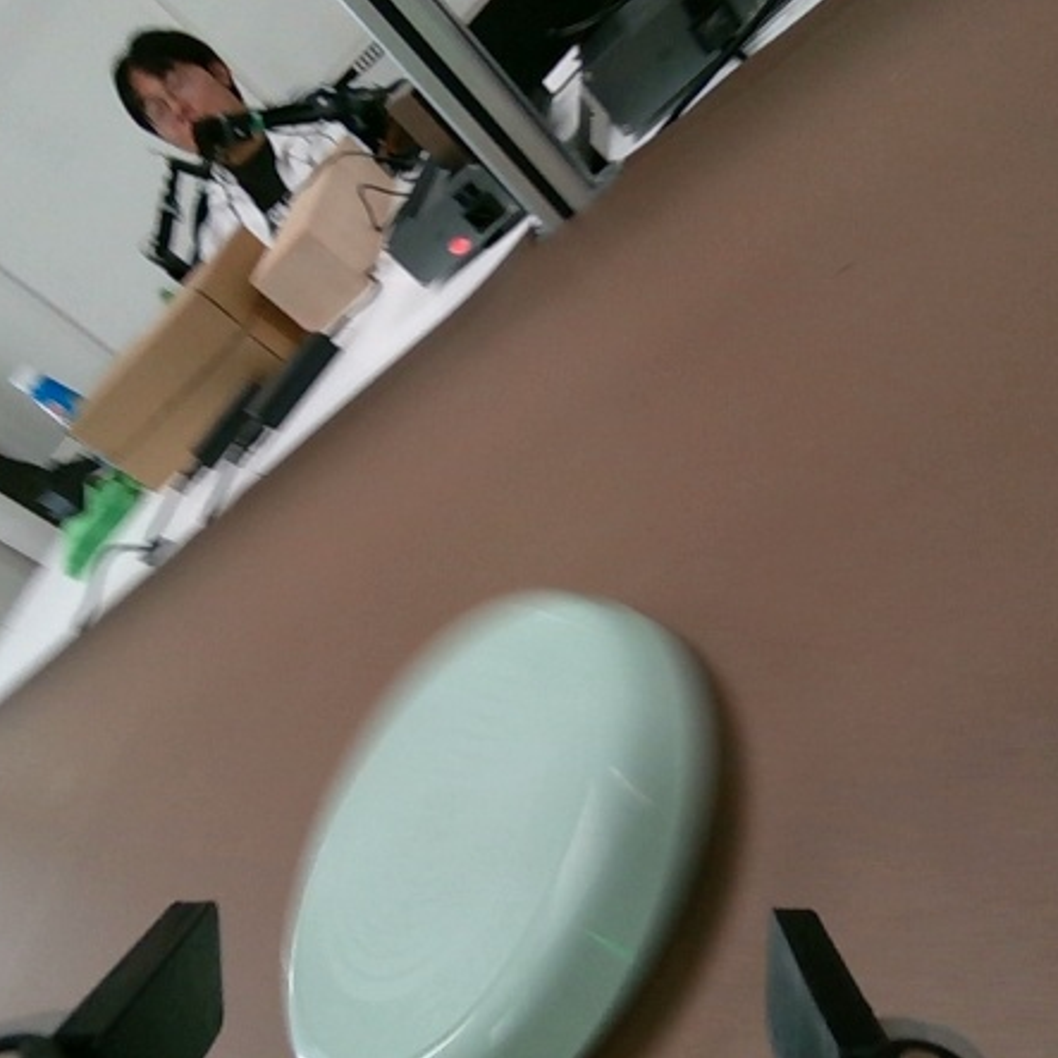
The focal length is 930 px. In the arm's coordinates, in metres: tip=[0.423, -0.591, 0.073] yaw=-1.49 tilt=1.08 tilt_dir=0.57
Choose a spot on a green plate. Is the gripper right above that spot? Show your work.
Green plate: at (497, 868)
Spot straight below the gripper: (755, 1044)
Offset right in the image ≈ -0.056 m
Offset up in the image ≈ 0.054 m
Image right, in the arm's axes = (cos(yaw), sin(yaw)) = (cos(-1.49), sin(-1.49)) = (0.081, -0.997)
Image up, in the arm's axes = (-sin(yaw), cos(yaw)) = (0.997, 0.081)
Move = offset right × image right + offset up × image up = -0.056 × (0.081, -0.997) + 0.054 × (0.997, 0.081) = (0.049, 0.060) m
Target = tip + move = (0.423, -0.591) + (0.049, 0.060) = (0.472, -0.531) m
Length of the move = √(0.049² + 0.060²) = 0.077 m
Lined up (within 0.02 m)? 0.077 ≥ 0.02, so no
